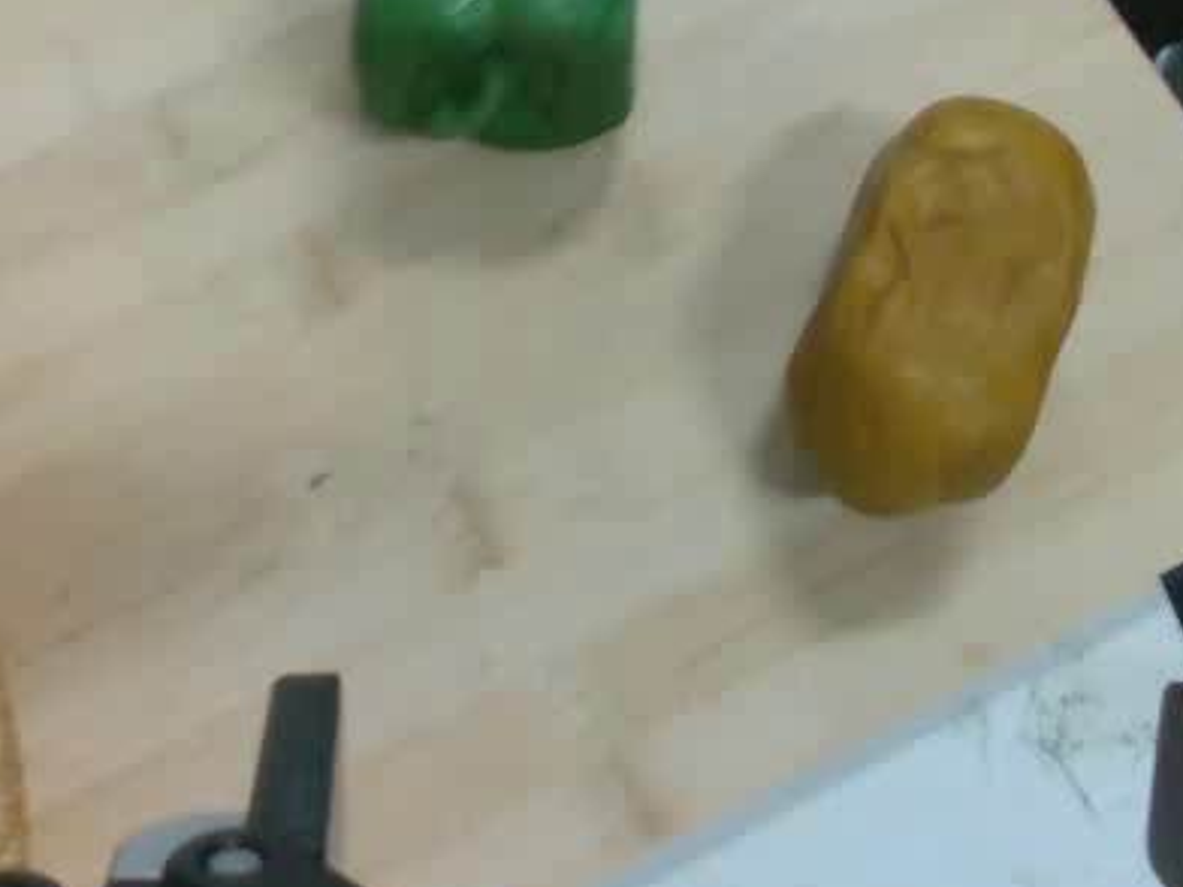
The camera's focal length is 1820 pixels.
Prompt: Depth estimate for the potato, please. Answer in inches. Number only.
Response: 14.4

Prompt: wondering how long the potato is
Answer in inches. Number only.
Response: 3.5

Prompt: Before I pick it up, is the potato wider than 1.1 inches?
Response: Yep

